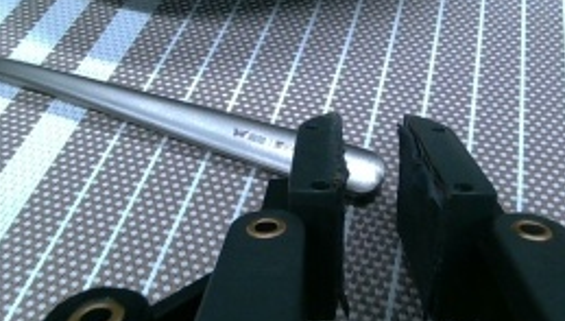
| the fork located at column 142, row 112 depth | 5.0 inches. |
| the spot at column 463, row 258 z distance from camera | 2.8 inches. |
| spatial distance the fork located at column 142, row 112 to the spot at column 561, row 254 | 4.0 inches. |
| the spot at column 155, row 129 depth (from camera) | 5.0 inches. |
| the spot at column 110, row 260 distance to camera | 4.3 inches. |
